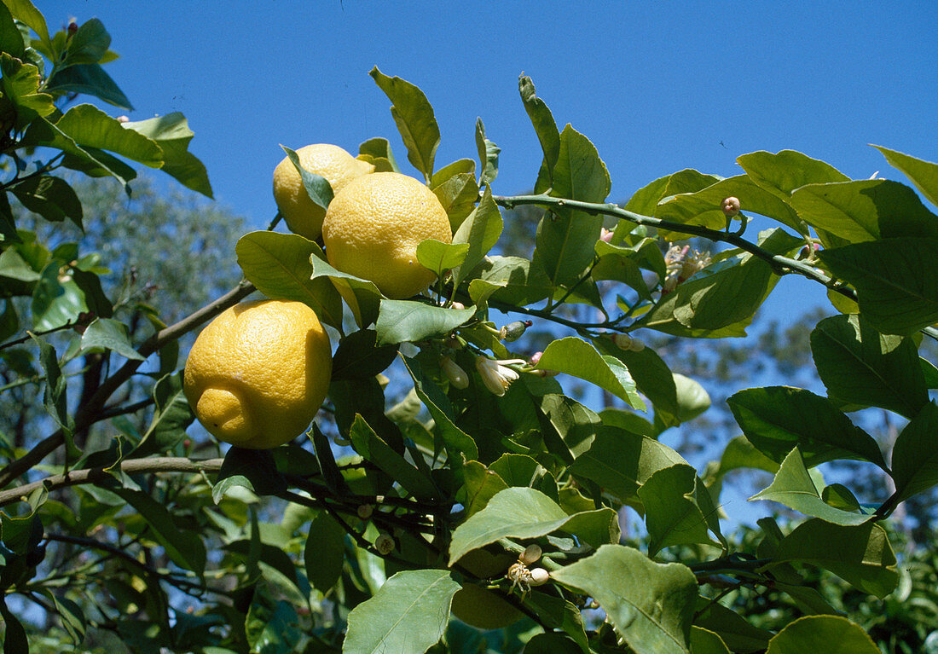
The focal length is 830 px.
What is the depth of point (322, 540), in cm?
56.6
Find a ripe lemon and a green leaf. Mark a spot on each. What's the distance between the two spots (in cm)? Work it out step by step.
Ripe lemon: at (258, 373), depth ≈ 43.3 cm
Green leaf: at (530, 522), depth ≈ 36.1 cm
Offset across the image ≈ 14.9 cm
Depth offset = 43.3 − 36.1 = 7.2 cm
Total distance = √(offset across the image² + depth offset²) = √(14.9² + 7.2²) = 16.5 cm
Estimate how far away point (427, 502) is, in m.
0.462
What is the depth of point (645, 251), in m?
0.565
